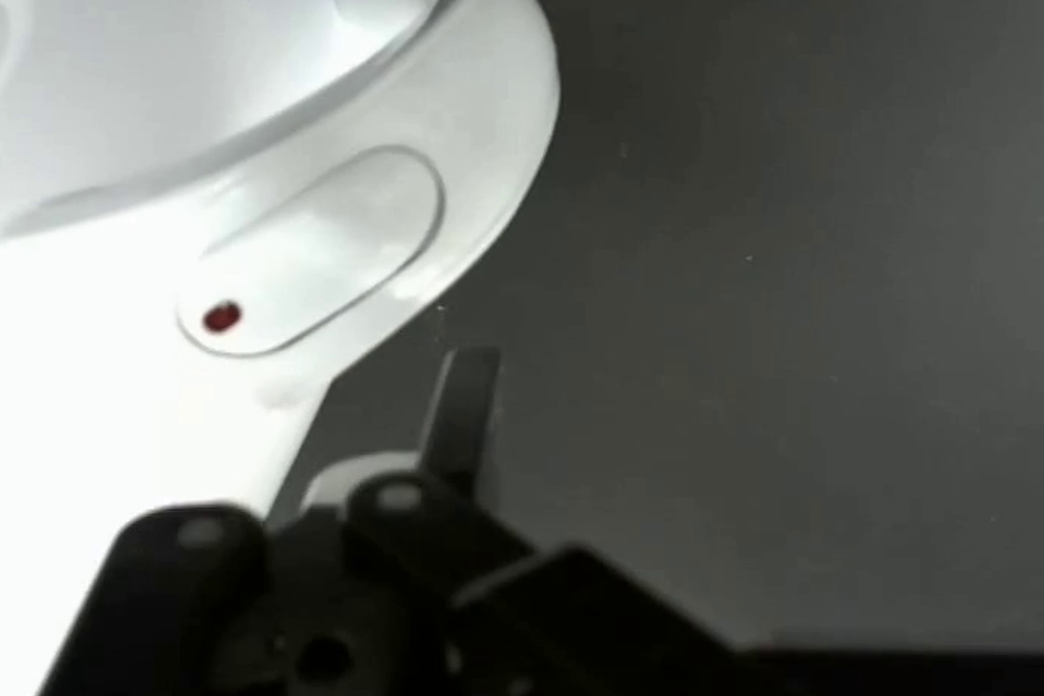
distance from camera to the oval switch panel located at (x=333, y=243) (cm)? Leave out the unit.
15.3
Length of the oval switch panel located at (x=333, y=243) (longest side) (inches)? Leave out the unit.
1.6
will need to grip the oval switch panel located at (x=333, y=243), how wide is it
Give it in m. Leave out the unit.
0.017
